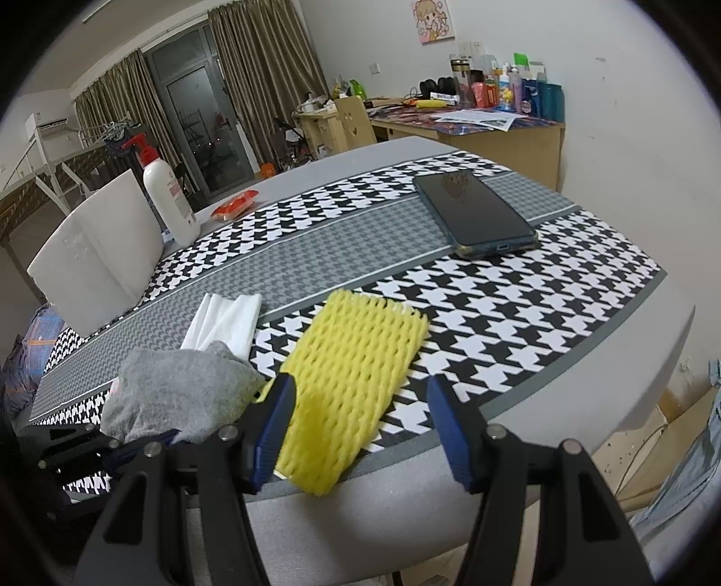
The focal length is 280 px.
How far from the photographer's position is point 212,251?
1.040ft

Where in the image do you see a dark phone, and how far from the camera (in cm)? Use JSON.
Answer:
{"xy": [473, 216], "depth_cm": 21.8}

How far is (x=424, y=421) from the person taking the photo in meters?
0.126

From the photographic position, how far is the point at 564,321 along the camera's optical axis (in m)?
0.143

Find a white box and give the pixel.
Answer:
(94, 252)

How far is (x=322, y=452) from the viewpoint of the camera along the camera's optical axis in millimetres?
118

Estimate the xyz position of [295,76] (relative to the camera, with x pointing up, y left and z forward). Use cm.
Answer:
(296.3, 84.4, 255.2)

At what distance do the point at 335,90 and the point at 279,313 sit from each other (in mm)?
2921

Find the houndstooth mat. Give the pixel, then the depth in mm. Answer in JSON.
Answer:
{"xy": [517, 315], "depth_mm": 155}

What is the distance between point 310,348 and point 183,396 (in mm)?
87

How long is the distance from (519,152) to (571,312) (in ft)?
2.491

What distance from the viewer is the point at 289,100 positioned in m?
2.751

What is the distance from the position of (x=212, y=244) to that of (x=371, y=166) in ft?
0.879

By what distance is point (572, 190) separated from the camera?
0.734m

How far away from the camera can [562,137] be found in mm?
647

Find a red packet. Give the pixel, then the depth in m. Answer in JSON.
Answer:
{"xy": [235, 205], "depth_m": 0.358}

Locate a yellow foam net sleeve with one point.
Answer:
[355, 369]

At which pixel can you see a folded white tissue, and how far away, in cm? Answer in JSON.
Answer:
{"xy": [227, 322], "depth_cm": 19.0}

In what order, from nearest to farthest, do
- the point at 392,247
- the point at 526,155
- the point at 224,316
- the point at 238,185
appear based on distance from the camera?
the point at 224,316, the point at 392,247, the point at 526,155, the point at 238,185

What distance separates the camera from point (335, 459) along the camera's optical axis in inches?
4.54

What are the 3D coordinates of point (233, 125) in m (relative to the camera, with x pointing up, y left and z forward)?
(2.443, 1.718, 2.847)

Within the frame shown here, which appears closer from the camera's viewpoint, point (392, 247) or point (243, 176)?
point (392, 247)

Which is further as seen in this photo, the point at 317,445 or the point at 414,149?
the point at 414,149
